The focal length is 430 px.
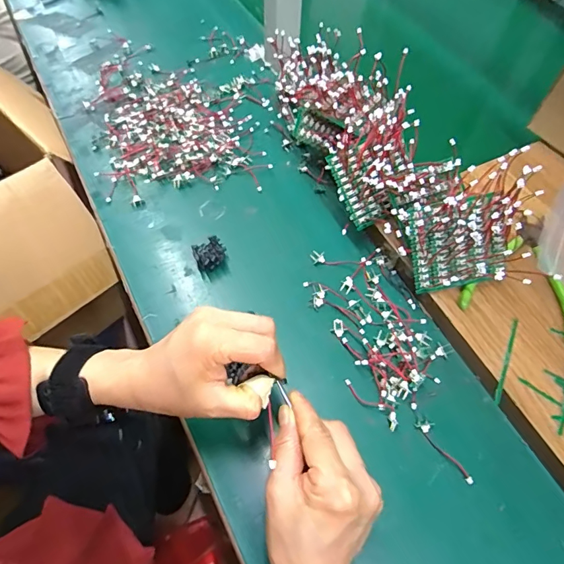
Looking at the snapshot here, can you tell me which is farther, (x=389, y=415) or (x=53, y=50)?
(x=53, y=50)

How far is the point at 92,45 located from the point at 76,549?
0.680 m

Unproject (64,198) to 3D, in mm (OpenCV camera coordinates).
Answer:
(-270, -104, 534)

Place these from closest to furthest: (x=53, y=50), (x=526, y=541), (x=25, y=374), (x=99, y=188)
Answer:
(x=25, y=374) → (x=526, y=541) → (x=99, y=188) → (x=53, y=50)

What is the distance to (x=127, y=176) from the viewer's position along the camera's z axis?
51.7 cm

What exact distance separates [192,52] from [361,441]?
1.954 ft

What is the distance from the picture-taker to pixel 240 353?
27.9cm

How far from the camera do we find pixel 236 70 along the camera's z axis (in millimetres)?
631

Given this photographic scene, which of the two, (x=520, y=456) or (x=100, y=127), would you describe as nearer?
(x=520, y=456)

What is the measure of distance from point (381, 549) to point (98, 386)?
0.828ft

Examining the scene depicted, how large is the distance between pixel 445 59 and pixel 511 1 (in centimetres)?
15.2

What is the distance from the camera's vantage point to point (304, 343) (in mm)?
421

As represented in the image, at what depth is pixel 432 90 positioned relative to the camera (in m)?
0.976

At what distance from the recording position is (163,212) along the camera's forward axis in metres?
0.497

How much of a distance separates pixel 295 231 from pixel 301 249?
0.026m

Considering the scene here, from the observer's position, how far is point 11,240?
1.660 feet

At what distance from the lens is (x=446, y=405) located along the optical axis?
38.8 centimetres

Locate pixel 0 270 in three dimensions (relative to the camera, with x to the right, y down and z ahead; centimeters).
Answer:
(-33.0, -1.4, 50.5)

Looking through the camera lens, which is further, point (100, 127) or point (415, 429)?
point (100, 127)

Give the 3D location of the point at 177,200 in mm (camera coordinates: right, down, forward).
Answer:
(-122, -96, 506)

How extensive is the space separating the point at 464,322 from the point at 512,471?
0.424ft

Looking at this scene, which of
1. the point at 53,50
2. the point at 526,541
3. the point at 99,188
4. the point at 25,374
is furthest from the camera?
the point at 53,50

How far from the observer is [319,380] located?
0.402 meters
